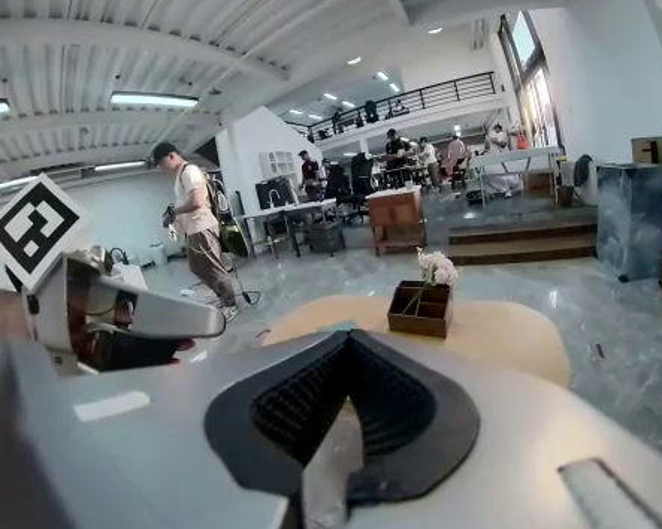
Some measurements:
Tell me the distance from the camera to point (157, 136).
Answer:
Around 3.77 metres
distance camera point (516, 215)
Answer:
Around 2.04 metres
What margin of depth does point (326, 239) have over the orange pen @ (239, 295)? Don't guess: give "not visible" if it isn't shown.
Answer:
not visible
